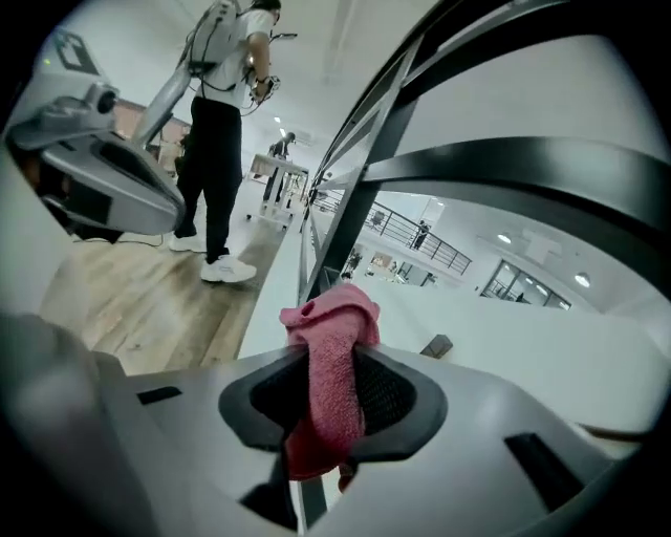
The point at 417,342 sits 162 cm from the camera.
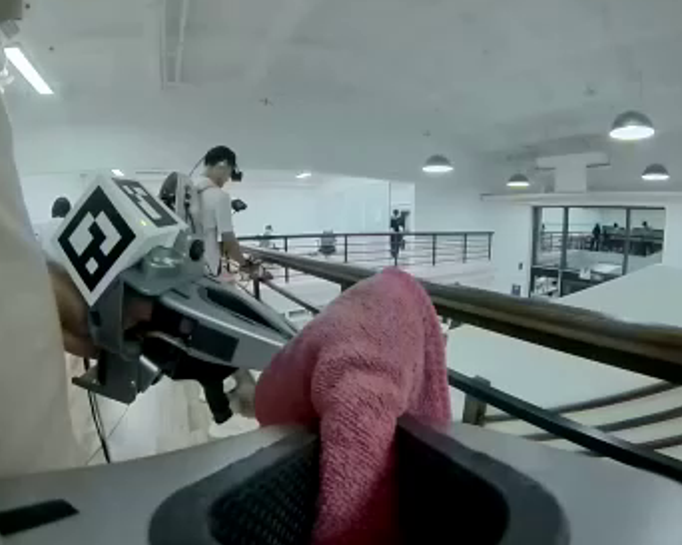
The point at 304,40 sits 340 cm from the camera.
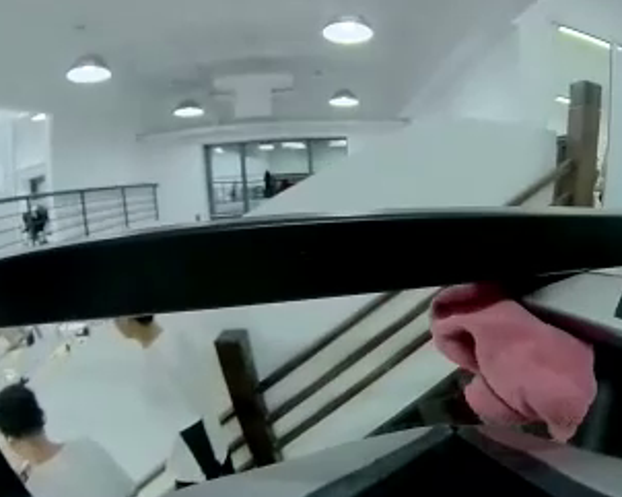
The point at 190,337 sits 188 cm from the camera.
